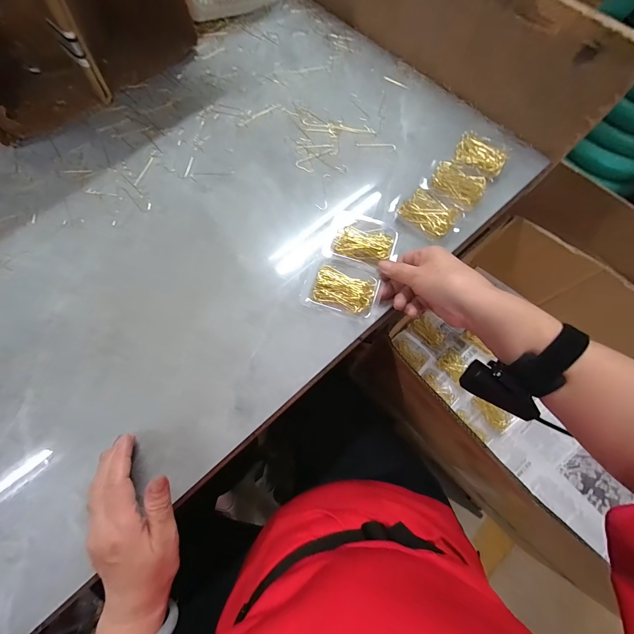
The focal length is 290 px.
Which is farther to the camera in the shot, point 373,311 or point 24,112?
point 24,112

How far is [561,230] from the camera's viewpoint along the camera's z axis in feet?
3.02

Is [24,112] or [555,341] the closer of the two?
[555,341]

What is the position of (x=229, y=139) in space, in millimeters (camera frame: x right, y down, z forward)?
(-140, -285, 459)

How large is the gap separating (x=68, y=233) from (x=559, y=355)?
587 mm

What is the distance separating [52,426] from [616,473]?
0.54 meters

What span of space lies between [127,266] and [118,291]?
0.117 feet

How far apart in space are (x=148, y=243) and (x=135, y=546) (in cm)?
33.9

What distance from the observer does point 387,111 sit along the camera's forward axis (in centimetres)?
47.5

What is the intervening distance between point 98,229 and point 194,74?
0.33m

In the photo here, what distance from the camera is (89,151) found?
0.45 meters

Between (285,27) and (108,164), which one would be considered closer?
(108,164)

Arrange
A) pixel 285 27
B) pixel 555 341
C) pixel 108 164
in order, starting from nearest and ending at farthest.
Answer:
pixel 555 341 < pixel 108 164 < pixel 285 27

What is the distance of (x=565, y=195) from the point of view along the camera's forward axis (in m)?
0.88

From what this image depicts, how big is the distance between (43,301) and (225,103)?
1.341 feet

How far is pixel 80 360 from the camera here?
1.119ft

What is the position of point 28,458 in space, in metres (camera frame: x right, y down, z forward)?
(-0.310, 0.152, 0.308)

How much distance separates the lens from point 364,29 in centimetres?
54.5

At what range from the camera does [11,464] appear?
0.31 meters

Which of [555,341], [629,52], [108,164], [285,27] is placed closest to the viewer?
[555,341]

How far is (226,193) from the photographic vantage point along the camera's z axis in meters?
0.42

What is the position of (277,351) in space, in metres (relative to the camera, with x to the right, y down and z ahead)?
(-0.047, 0.040, 0.339)

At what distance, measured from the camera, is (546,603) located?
704mm
